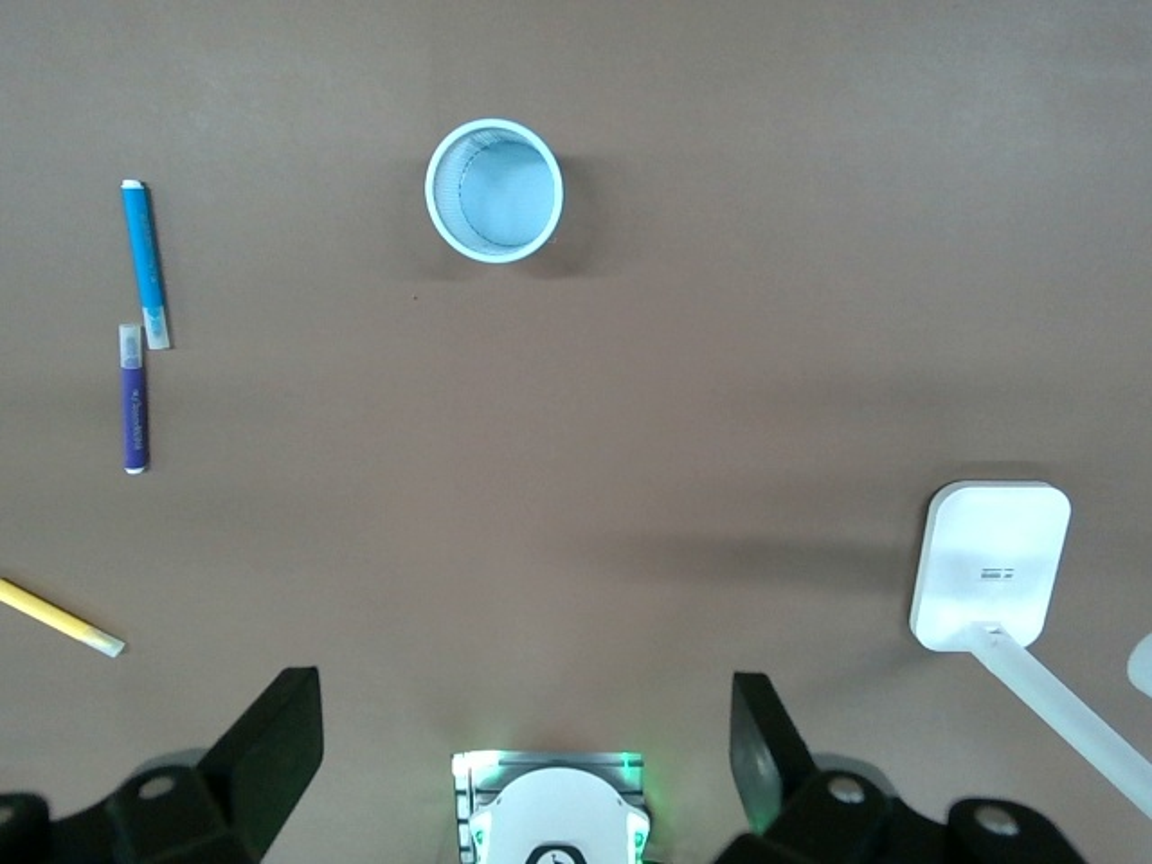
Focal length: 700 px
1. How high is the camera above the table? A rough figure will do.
57 centimeters
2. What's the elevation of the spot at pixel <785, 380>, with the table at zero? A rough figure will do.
0 centimeters
